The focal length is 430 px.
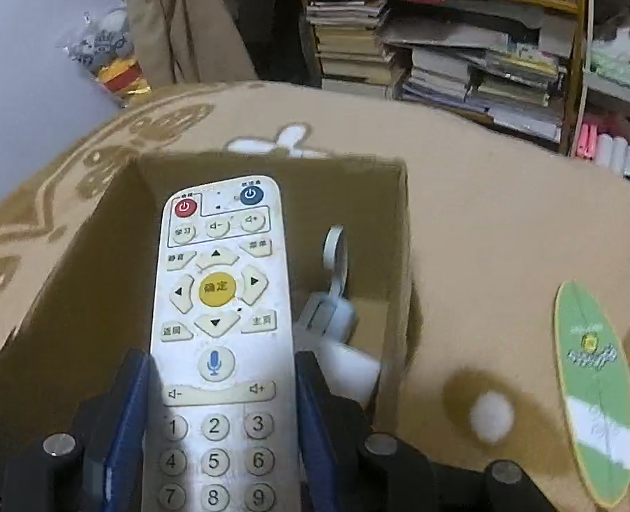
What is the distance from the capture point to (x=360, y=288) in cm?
25.4

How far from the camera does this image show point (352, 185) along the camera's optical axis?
195 mm

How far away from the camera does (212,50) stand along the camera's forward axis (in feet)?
3.342

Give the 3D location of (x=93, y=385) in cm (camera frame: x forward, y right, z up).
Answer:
(18.3, -10.5, -6.4)

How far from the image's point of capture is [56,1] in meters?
0.882

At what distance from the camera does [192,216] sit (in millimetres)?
135

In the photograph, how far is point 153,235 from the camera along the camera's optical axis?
0.227m

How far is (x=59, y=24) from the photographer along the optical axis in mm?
918

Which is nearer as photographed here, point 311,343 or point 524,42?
point 311,343

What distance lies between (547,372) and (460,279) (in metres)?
0.083

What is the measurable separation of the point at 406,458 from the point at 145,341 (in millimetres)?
189

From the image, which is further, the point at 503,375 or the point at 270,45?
the point at 270,45

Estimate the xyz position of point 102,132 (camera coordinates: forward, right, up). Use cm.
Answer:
(49.8, -27.2, 16.5)

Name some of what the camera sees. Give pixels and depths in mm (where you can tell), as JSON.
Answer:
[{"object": "remote control", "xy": [217, 390], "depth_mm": 104}, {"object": "open cardboard box", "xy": [388, 278]}, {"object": "rug", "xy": [500, 222], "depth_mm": 297}]

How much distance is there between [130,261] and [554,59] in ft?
3.279

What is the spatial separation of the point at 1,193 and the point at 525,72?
4.568ft

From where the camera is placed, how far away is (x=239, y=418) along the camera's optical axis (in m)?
0.100

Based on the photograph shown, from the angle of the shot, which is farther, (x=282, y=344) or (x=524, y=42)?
(x=524, y=42)
